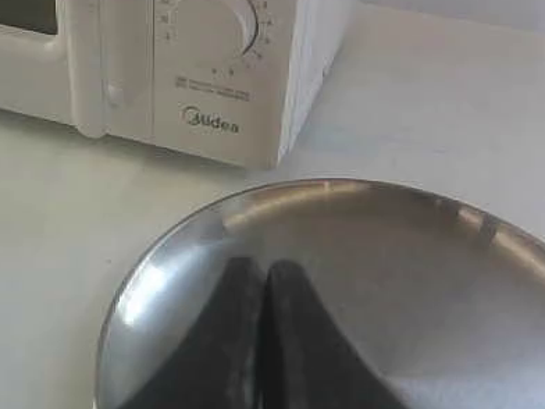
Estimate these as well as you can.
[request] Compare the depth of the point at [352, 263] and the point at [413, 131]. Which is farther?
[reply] the point at [413, 131]
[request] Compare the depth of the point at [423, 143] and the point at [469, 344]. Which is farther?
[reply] the point at [423, 143]
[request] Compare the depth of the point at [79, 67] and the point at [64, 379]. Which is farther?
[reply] the point at [79, 67]
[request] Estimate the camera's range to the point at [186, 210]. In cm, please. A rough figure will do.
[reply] roughly 43 centimeters
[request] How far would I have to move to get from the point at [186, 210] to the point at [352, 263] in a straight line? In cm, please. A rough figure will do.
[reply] roughly 11 centimeters
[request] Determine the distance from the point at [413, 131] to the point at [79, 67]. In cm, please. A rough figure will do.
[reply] roughly 26 centimeters
